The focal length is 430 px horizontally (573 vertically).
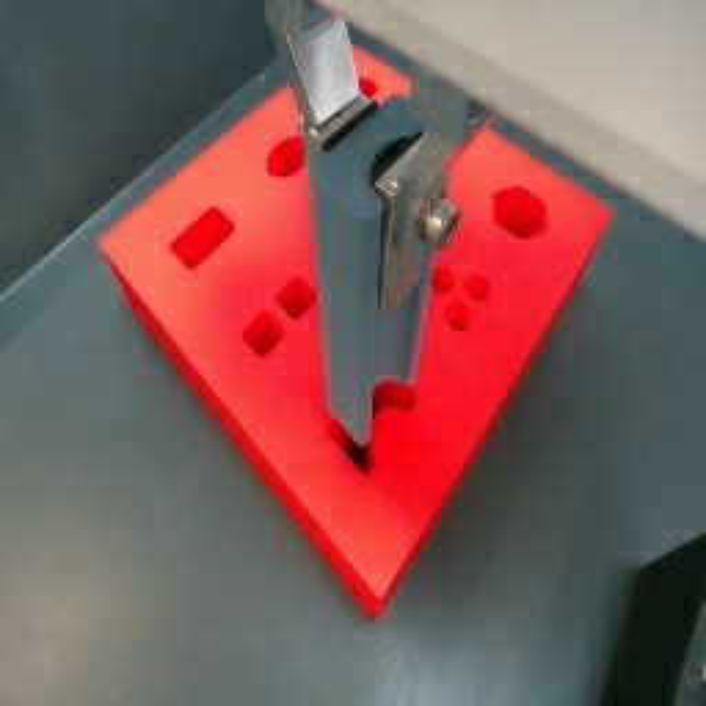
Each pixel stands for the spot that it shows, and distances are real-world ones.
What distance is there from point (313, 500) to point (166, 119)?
11.71 inches

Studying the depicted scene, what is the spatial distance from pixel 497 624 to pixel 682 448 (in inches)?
5.62

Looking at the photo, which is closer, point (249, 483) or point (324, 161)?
point (324, 161)

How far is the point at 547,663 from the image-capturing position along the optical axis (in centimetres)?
20.8

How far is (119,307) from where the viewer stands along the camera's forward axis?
30.3cm

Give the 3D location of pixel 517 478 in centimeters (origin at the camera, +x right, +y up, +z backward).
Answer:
(9.9, -5.4, -24.7)

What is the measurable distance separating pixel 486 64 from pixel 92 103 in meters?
0.343

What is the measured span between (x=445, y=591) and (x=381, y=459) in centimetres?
6.9

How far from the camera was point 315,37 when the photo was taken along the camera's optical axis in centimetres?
11.5

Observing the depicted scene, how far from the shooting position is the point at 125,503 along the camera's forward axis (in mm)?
244

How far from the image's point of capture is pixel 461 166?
28.4cm

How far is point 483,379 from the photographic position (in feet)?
0.713

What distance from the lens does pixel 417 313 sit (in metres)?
0.167

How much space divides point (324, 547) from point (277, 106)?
0.770 ft

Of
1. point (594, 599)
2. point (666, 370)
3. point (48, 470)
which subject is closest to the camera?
point (594, 599)

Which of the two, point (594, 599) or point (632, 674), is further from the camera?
point (594, 599)

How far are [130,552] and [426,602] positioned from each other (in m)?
0.159

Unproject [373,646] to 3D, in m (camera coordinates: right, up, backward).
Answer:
(0.014, -0.109, -0.212)

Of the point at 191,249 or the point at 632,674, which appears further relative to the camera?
the point at 191,249

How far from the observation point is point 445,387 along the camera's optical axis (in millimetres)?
216

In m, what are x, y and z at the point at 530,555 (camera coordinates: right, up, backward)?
(0.099, -0.082, -0.229)

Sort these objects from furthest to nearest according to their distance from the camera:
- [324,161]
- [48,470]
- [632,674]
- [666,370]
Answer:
1. [666,370]
2. [48,470]
3. [632,674]
4. [324,161]

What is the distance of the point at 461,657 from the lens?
8.23 inches
